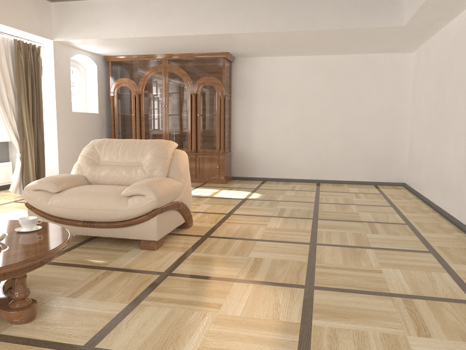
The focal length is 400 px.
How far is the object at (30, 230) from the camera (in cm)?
251.3
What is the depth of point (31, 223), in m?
2.470
